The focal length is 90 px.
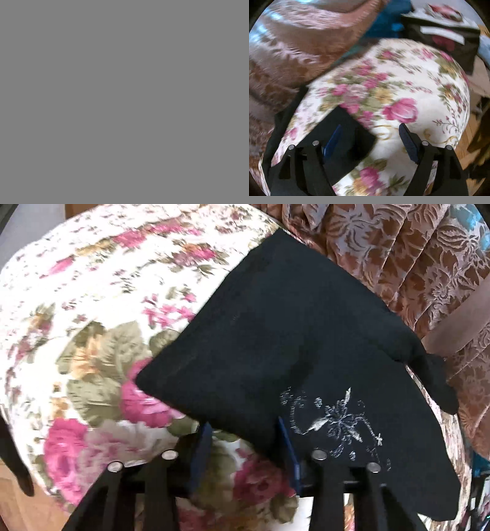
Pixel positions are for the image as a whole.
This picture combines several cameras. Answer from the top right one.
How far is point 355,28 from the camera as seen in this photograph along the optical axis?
0.246 meters

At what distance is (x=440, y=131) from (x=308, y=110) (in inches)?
15.67

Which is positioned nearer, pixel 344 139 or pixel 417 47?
pixel 344 139

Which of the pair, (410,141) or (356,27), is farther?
(356,27)

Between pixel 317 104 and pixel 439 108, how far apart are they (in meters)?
0.354

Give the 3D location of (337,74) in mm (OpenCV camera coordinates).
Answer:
(-127, -107, 348)

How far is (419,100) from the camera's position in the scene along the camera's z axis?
0.174 m

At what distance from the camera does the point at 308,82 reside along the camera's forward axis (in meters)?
0.416

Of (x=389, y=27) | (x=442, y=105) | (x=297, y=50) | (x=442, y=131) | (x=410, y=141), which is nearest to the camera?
(x=410, y=141)

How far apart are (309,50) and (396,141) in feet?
1.322

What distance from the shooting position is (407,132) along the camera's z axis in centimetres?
9.0

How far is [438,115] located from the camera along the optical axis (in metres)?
0.144

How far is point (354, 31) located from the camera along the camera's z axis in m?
0.255

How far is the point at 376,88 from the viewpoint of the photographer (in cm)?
23.8

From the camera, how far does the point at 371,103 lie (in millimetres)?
216

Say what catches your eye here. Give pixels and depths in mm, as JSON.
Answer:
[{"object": "pants", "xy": [345, 129], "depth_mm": 191}, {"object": "tablecloth", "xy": [399, 84], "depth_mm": 216}]

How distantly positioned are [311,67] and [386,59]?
0.308 m

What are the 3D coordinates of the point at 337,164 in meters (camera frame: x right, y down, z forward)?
(-0.065, 0.129, 0.147)
